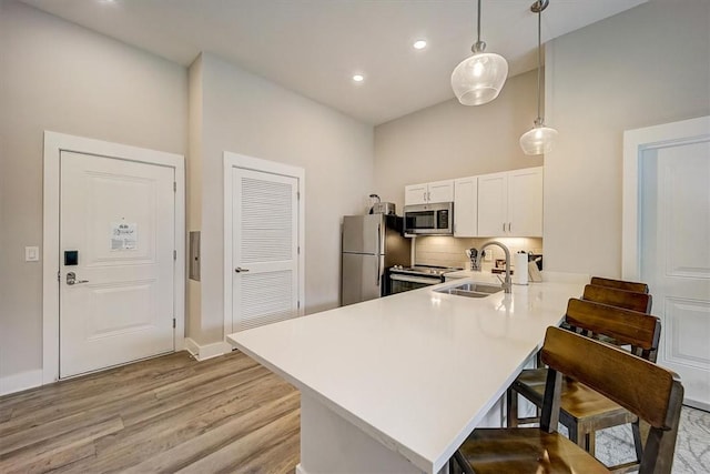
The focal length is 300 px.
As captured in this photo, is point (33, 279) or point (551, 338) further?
point (33, 279)

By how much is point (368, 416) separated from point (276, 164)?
3.40 metres

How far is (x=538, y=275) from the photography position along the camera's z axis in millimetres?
2898

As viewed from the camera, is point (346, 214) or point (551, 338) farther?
point (346, 214)

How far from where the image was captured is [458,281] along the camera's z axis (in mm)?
2689

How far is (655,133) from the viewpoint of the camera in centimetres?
237

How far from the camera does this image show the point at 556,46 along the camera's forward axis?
2898 mm

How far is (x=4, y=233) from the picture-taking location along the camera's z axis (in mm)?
2344

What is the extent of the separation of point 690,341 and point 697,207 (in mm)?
1051

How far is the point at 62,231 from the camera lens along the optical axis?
2598 millimetres

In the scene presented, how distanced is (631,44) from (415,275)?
9.54ft

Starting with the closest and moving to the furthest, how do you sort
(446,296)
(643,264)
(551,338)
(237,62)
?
1. (551,338)
2. (446,296)
3. (643,264)
4. (237,62)

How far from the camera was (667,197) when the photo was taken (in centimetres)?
240

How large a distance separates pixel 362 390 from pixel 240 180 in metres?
3.03

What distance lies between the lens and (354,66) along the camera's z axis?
10.8 feet

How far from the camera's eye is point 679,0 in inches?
91.4

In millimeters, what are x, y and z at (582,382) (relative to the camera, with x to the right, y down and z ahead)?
(720, 459, 936)

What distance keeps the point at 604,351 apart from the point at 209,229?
3.22m

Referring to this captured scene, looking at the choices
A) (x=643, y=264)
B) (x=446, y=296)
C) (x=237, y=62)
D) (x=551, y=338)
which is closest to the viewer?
(x=551, y=338)

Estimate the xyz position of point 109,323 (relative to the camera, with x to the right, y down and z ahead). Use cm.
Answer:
(-237, 83, 286)

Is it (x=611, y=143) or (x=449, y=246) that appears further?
(x=449, y=246)

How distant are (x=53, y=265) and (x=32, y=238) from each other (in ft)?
0.88

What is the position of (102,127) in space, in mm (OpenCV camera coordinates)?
(-2384, -1037, 2801)
